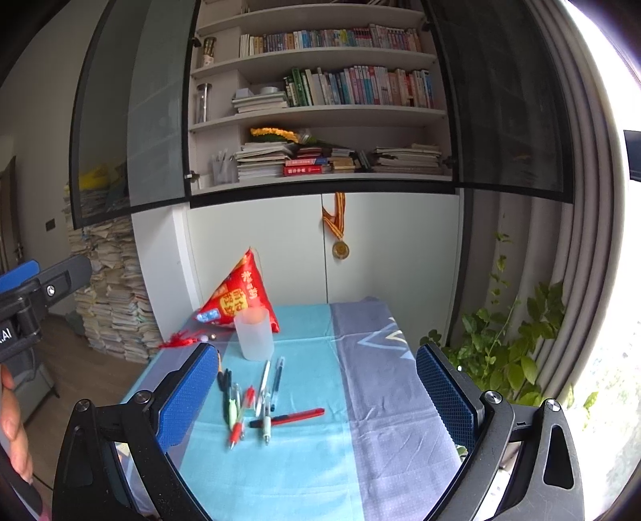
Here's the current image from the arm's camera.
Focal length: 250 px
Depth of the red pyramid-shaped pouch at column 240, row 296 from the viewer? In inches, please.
21.7 in.
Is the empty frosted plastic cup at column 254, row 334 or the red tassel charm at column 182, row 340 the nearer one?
The empty frosted plastic cup.
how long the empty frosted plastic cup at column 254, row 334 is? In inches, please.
4.6 in.
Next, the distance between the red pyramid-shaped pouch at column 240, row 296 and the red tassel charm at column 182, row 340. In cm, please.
19.6 cm.
